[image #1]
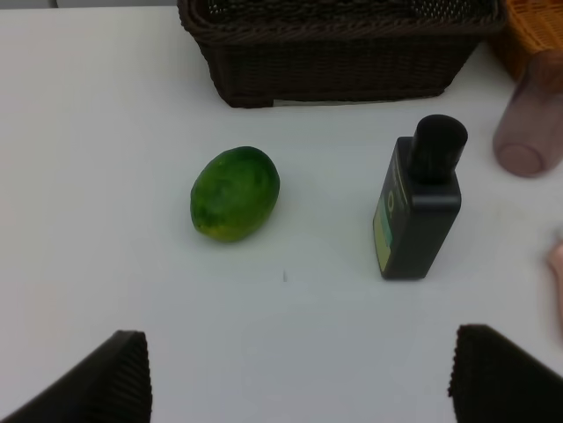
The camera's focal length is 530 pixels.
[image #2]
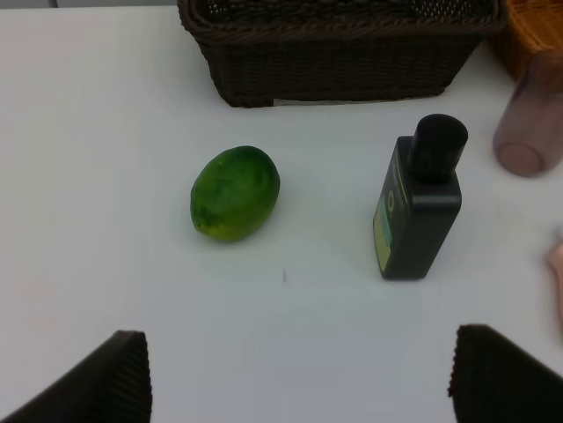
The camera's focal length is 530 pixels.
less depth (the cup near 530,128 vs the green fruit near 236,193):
green fruit
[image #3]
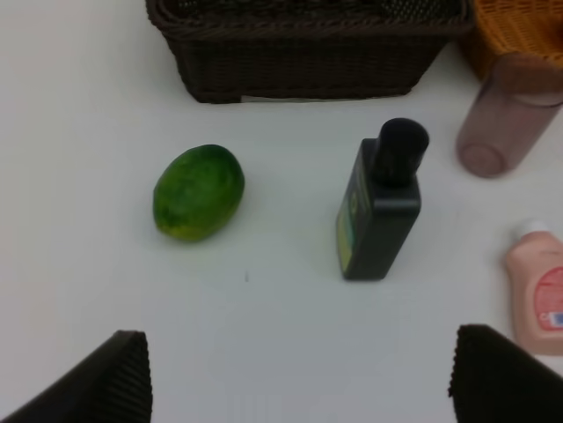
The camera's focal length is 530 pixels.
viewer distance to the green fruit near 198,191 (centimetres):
39
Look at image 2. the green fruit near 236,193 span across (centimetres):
6
